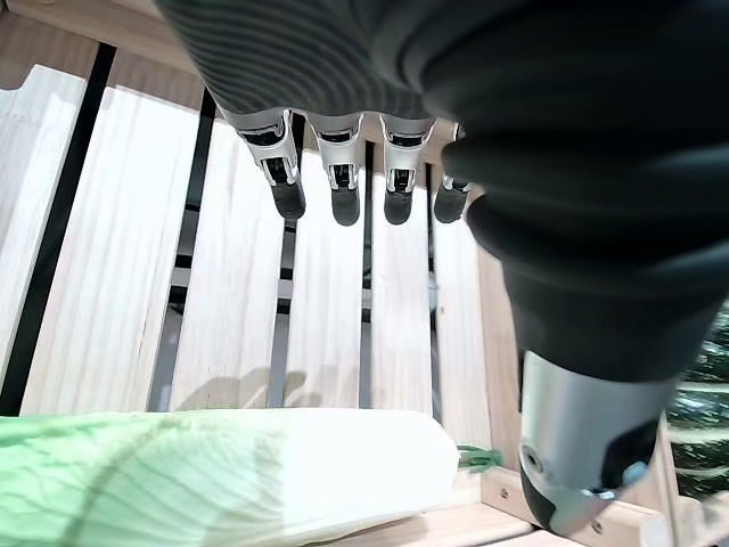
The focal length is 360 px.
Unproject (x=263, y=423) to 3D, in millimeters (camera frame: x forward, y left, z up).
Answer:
(190, 58, -68)

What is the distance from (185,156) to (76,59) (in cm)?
9.3

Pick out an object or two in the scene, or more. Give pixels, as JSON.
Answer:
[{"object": "cabbage", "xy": [229, 480]}]

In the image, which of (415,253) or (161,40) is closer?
(161,40)

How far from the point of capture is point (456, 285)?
1.257ft

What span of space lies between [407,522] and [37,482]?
204mm

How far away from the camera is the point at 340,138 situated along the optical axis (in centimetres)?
13.1

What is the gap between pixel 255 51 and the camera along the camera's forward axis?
0.224ft

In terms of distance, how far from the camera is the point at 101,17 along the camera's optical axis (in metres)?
0.248

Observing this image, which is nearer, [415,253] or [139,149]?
[139,149]

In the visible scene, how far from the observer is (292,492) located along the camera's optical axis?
18.2 cm

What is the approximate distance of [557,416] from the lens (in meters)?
0.064

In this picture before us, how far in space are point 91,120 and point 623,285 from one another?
13.07 inches

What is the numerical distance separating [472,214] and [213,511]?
0.558 ft

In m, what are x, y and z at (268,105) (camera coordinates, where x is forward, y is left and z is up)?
(0.087, 0.025, 0.046)

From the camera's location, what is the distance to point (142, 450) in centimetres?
15.3

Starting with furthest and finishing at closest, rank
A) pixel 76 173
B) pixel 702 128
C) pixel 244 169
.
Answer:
pixel 244 169 → pixel 76 173 → pixel 702 128

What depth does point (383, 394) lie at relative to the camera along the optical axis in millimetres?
315
